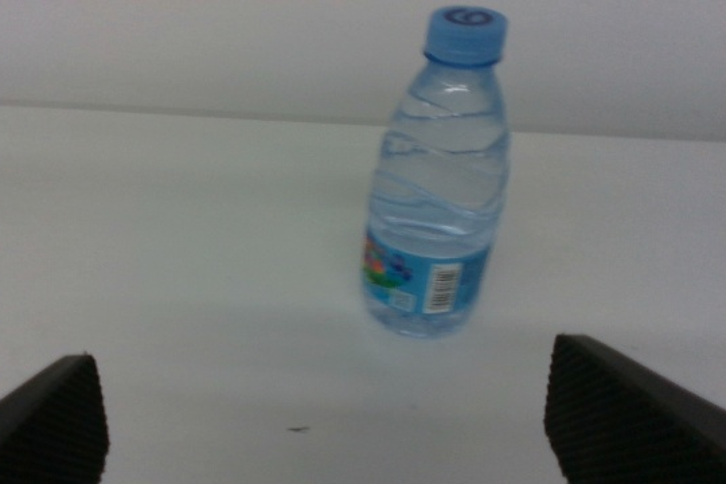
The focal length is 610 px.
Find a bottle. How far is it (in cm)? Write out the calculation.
Location: (404, 256)
Edge pixels: (380, 158), (506, 184)
Apparent size = √((506 − 380)² + (184 − 158)²) = 129 px
Real size ≈ 6.1 cm
Distance = focal length × real size ÷ apparent size = 610 × 6.1 ÷ 129 = 28.8 cm
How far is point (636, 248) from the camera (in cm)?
41.6
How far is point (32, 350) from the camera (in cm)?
32.7
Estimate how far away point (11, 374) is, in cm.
31.4
